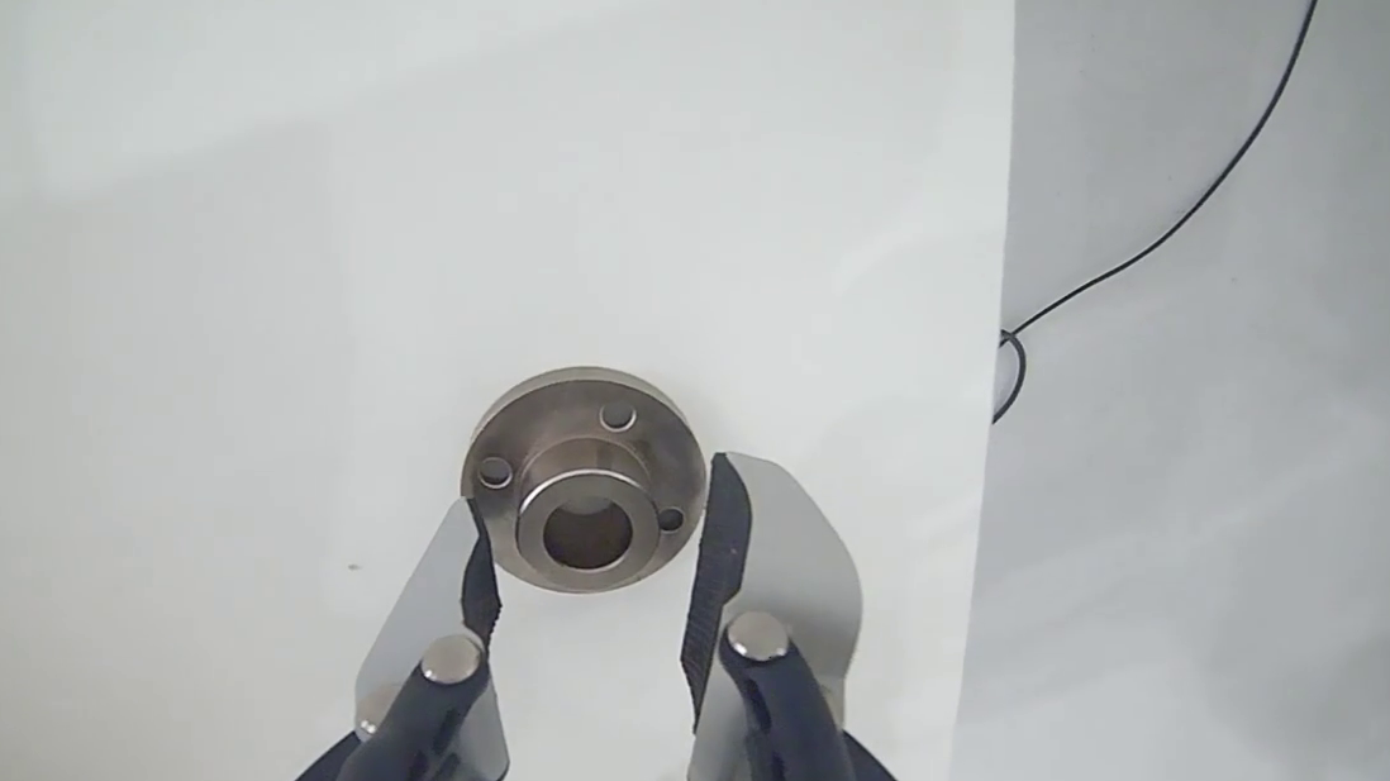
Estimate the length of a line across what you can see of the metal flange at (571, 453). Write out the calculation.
Real size ≈ 4.8 cm
Edges: (534, 378), (635, 580)
Size in pixels = √((635 − 534)² + (580 − 378)²) = 226 px
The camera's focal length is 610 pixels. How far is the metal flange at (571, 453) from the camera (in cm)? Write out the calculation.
Depth = focal length × real size ÷ size in pixels = 610 × 4.8 ÷ 226 = 13.0 cm
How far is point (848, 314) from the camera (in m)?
0.127
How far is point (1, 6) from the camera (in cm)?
9.1
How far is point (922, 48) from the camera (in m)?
0.103
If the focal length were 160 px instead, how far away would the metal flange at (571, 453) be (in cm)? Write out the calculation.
Depth = focal length × real size ÷ size in pixels = 160 × 4.8 ÷ 226 = 3.4 cm
